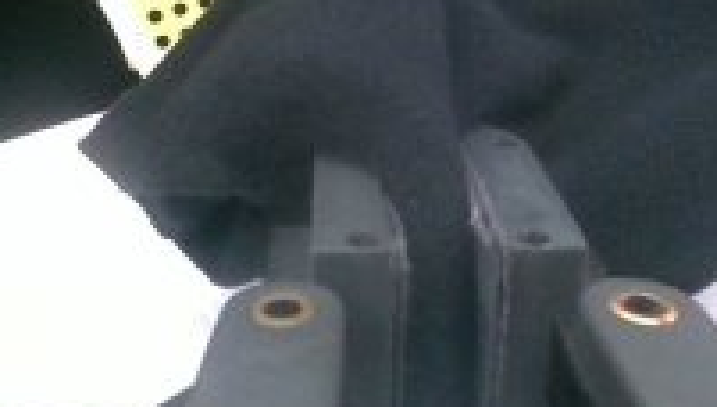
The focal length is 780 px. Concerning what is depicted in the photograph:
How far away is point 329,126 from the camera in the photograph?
10.7 cm

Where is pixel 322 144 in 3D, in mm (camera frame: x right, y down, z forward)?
(-5, -8, 108)

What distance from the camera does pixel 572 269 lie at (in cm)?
7.8

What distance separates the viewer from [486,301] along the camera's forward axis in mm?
84

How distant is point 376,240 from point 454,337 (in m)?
0.016

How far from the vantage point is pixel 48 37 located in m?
1.144

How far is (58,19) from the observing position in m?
1.137

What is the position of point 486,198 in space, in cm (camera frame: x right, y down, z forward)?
(1.5, -0.1, 8.9)

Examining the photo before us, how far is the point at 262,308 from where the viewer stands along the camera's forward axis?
0.237 ft

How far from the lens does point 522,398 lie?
0.082m

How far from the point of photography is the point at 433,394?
89mm

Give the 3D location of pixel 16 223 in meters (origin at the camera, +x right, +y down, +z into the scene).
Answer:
(-0.158, 0.009, 0.355)

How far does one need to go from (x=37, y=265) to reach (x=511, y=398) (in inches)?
11.38

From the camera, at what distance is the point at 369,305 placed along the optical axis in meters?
0.080
